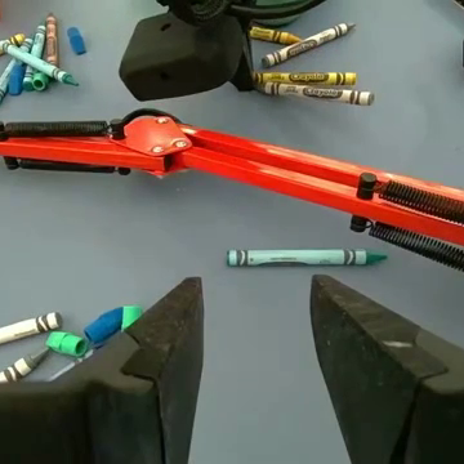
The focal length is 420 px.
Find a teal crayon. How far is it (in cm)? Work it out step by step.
Pixel: (244, 258)
Opposite edges: (227, 258), (385, 256)
Size in pixels = √((385 - 227)² + (258 - 256)²) = 158 px
Actual size ≈ 9.0 cm
Distance = focal length · actual size / size in pixels = 420 · 9.0 / 158 = 23.9 cm
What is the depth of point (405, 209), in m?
0.189
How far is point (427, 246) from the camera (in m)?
0.191
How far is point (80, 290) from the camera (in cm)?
24.2
